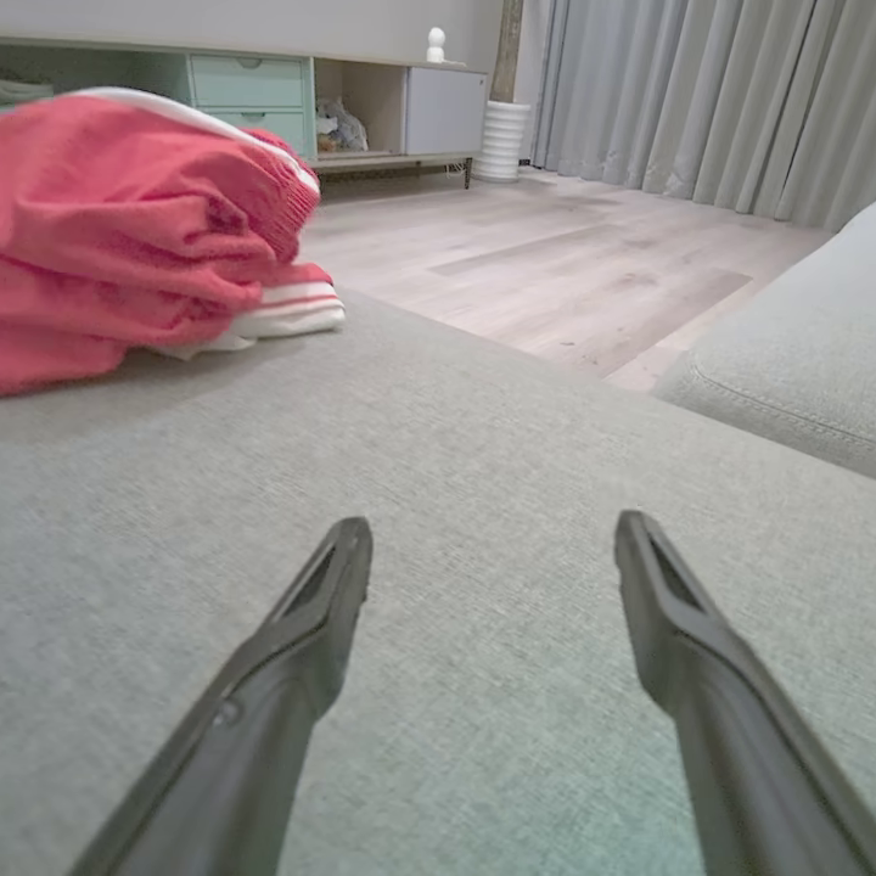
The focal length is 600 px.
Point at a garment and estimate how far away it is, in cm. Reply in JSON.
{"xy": [106, 217], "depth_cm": 23.6}
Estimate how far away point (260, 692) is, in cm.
7.7
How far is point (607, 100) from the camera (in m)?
3.380
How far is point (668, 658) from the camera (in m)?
0.079
